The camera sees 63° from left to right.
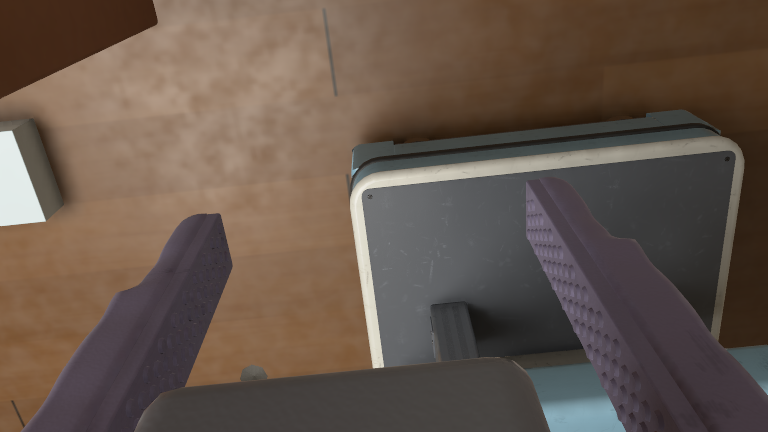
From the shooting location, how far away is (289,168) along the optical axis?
1.09 m

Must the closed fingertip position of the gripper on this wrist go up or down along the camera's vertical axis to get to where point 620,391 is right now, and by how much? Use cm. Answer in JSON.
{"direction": "down", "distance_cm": 2.7}

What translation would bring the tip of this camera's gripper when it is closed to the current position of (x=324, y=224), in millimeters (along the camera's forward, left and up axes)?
(965, 106, -13)

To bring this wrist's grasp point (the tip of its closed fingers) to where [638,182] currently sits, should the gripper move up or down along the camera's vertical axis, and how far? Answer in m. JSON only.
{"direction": "up", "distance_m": 0.049}

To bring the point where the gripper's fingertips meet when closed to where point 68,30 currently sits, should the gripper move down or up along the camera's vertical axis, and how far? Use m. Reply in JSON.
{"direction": "up", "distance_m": 0.063}

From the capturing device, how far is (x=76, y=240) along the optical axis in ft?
3.73

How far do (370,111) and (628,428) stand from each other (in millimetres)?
968

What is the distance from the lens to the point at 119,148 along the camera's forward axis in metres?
1.06

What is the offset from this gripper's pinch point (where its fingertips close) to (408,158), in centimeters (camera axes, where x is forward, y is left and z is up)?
(74.4, -3.8, 8.7)

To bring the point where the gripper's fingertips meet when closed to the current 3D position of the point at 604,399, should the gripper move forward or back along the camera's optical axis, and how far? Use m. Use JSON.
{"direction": "forward", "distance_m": 0.240}

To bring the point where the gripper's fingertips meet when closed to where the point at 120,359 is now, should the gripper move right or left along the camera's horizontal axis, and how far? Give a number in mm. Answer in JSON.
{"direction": "left", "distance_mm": 44}

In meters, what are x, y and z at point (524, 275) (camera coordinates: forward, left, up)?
(0.931, -0.210, -0.089)

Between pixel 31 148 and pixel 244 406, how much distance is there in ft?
3.73

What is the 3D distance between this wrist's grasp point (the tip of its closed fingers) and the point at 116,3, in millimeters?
153

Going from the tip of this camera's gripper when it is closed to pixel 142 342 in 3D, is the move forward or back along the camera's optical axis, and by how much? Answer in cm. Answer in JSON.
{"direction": "back", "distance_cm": 5.5}

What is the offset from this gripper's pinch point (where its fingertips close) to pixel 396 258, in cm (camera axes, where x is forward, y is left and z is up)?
(74.5, -2.1, -6.0)

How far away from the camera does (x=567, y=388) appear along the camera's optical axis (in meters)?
0.42

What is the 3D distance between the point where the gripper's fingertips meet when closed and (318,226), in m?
0.97

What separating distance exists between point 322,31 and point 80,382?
942mm

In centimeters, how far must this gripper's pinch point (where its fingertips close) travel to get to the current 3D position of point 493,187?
71.9
